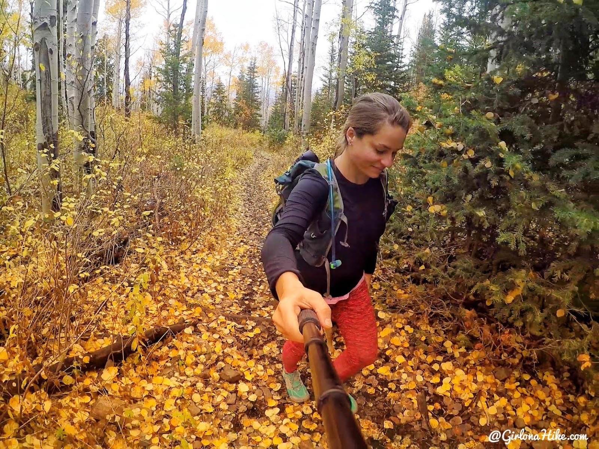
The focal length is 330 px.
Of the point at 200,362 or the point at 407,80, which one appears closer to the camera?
the point at 200,362

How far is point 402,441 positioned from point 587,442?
1197mm

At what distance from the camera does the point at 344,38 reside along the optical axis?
12156 mm

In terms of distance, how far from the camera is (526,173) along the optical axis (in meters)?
2.22

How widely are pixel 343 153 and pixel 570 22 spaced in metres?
1.74

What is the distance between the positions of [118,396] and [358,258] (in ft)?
6.65

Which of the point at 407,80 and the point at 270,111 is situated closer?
the point at 407,80

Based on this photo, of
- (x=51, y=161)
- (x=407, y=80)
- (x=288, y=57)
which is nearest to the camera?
(x=51, y=161)

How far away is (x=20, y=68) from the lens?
23.6 feet

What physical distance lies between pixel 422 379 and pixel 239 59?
40990mm

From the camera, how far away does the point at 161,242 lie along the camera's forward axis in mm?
4898

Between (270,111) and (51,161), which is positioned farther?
(270,111)

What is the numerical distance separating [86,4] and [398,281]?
5.24 meters

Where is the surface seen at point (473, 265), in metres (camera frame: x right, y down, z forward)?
(1.49, 0.35, 2.84)

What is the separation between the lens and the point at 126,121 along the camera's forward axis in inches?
322

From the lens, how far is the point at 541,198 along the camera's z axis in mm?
2178

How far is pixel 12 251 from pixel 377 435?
322 cm

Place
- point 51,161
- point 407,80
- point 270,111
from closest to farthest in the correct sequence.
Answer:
point 51,161
point 407,80
point 270,111

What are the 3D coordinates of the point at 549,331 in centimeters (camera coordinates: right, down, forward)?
(184, 79, 244)

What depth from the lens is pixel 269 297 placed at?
4.37 m

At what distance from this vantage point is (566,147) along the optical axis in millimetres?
2318

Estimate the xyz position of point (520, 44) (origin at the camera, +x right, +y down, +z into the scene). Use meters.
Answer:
(1.65, -1.34, 2.47)

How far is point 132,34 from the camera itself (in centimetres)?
2722
